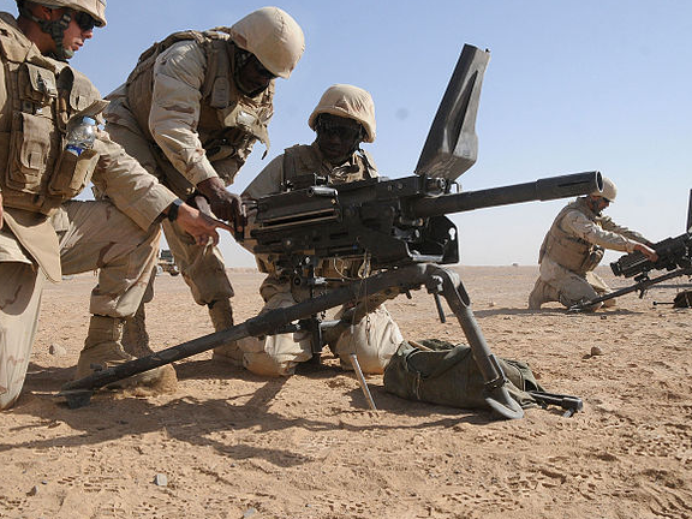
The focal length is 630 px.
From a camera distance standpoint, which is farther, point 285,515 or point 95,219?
point 95,219

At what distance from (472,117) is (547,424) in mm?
1784

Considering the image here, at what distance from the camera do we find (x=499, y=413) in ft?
9.89

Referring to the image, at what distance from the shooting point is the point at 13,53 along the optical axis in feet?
10.0

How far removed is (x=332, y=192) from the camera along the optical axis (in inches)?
124

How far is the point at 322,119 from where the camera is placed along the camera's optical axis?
4.79 metres

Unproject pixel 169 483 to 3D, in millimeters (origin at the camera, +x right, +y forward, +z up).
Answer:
(-646, 2320, -820)

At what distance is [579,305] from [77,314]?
6664 mm

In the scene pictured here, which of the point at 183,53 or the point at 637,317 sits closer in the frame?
the point at 183,53

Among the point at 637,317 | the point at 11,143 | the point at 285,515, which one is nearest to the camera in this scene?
the point at 285,515

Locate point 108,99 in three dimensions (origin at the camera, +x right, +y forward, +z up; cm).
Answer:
(-179, 466, 121)

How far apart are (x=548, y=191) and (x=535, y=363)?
2.01m

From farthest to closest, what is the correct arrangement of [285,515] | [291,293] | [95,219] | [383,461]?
[291,293] > [95,219] > [383,461] > [285,515]

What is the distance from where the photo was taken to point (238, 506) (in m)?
2.13

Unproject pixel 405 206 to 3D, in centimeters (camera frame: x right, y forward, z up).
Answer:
(29, 312, 27)

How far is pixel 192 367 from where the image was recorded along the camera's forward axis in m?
4.52

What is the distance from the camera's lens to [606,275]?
22.4 metres

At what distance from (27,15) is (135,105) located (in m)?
1.18

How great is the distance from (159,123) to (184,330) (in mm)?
3049

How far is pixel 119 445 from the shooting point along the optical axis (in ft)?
8.84

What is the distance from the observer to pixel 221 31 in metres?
4.46

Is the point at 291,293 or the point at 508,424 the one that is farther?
the point at 291,293

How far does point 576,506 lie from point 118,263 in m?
2.77
